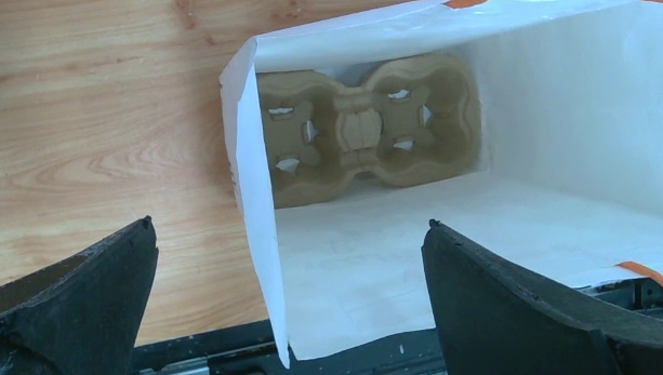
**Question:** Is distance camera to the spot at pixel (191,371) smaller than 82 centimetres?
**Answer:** Yes.

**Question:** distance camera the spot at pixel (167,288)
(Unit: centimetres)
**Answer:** The camera is 41.0 centimetres from the spot at pixel (167,288).

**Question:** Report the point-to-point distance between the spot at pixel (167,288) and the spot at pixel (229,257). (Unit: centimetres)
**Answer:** Straight line: 6.2 centimetres.

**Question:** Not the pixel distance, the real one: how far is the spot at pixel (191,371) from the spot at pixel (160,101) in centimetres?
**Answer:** My estimate is 25.0 centimetres.

